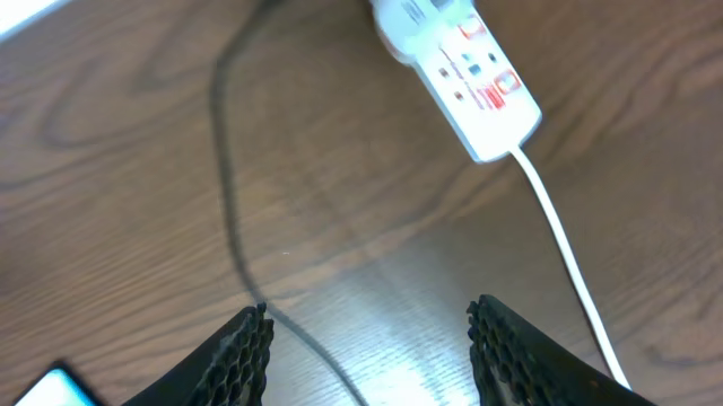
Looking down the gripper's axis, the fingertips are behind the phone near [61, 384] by 0.16 m.
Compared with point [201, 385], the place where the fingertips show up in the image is higher.
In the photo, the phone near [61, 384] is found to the left of the gripper.
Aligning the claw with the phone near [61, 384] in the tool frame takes 0.28 m left and 0.22 m down.
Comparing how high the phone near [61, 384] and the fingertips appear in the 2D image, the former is lower.
